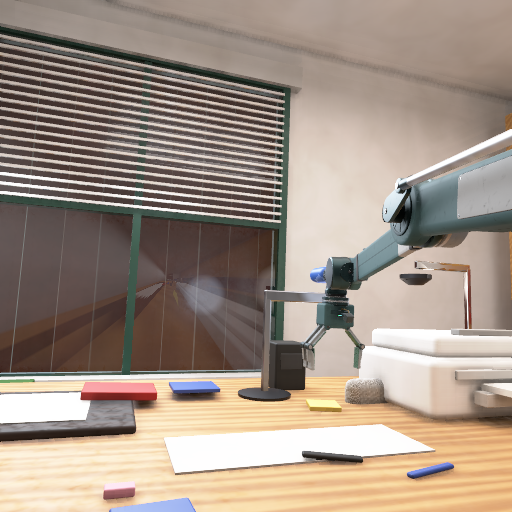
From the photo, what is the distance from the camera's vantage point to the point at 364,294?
122.11 inches

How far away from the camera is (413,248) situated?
0.84 metres

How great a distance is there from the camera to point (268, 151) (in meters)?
2.90

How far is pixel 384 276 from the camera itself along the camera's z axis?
317.3cm

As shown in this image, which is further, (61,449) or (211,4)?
(211,4)

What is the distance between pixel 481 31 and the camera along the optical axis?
2864mm

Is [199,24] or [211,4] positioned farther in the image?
[199,24]

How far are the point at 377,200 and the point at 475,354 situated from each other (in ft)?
6.73

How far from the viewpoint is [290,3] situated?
266.8cm

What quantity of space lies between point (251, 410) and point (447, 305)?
2.58 meters

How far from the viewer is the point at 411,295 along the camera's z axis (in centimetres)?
323.3

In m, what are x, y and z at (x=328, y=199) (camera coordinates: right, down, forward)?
(0.540, -0.421, 3.086)

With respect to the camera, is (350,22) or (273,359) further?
(350,22)

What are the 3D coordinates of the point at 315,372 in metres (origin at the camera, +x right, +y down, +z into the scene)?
(0.419, 0.820, 2.914)

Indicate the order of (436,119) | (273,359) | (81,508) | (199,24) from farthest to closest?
(436,119), (199,24), (273,359), (81,508)

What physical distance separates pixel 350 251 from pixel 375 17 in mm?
1598

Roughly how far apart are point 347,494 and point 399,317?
262.8 cm

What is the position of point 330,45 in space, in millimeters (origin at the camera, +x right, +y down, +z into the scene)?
(554, -1566, 3080)

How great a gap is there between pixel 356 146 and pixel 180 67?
1.42m

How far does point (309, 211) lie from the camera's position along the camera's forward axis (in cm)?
302.6

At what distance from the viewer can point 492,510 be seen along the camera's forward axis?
0.69m

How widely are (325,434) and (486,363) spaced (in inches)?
24.27

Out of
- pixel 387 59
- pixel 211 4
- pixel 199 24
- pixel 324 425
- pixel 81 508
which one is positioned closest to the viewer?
pixel 81 508
